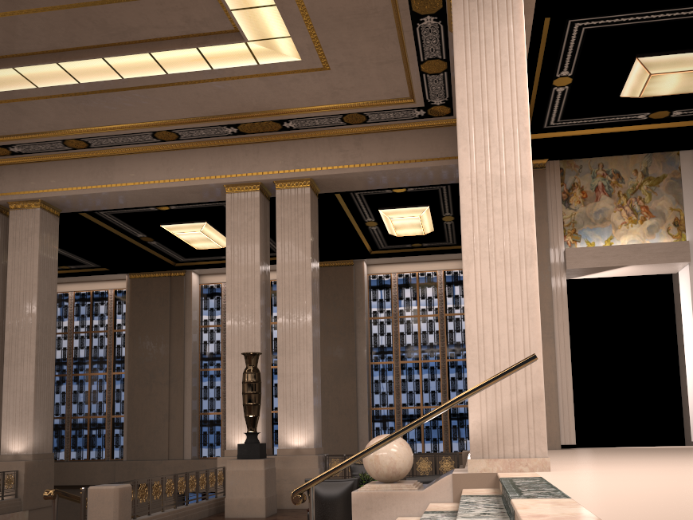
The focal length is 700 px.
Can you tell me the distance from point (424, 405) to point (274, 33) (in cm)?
1211

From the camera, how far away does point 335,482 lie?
7.95 metres

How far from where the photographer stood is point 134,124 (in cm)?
1395

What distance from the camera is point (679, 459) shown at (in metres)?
7.61

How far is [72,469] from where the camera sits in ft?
67.0

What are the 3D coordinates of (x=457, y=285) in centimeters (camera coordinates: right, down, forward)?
(326, 76, 2059)

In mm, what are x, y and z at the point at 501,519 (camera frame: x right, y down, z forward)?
(917, 1529, 3982)

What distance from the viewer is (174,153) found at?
48.2 ft

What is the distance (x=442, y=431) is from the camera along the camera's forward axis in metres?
19.7

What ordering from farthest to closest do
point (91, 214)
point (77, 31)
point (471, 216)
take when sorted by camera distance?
point (91, 214)
point (77, 31)
point (471, 216)

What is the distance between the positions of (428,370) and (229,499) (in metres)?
9.83

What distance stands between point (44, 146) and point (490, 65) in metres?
10.7

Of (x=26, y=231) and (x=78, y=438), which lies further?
(x=78, y=438)

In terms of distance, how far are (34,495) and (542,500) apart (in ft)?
42.3

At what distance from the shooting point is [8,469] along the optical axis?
13.6 meters

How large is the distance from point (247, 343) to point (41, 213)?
17.7 ft

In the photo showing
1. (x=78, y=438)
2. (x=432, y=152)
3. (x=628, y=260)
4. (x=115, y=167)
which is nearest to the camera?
(x=628, y=260)

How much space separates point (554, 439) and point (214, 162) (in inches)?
333

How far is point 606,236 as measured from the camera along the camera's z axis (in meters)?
12.9

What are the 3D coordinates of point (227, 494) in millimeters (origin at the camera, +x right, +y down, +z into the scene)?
(-1999, 3896, 11416)

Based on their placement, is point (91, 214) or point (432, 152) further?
point (91, 214)

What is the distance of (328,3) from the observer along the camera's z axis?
10338mm

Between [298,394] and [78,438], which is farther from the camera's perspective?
[78,438]
